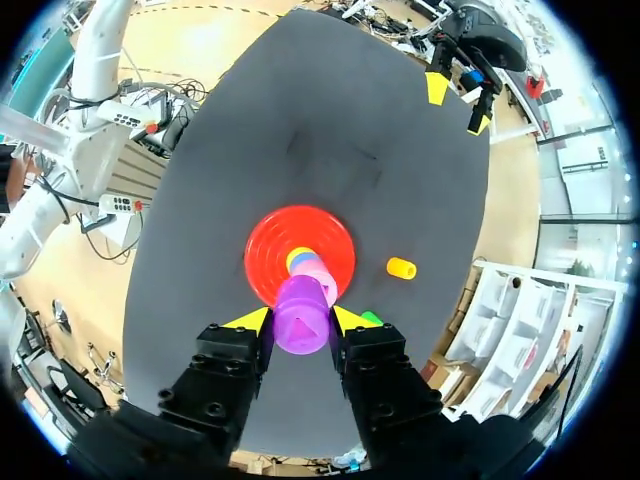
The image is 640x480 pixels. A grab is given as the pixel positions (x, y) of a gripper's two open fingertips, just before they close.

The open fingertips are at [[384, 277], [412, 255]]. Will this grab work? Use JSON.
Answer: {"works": true}

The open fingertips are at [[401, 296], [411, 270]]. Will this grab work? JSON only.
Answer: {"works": false, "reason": "slips"}

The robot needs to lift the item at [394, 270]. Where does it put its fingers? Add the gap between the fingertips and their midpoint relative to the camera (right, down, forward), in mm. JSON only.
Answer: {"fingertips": [[394, 281], [404, 254]], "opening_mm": 50, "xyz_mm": [159, 59, 343]}

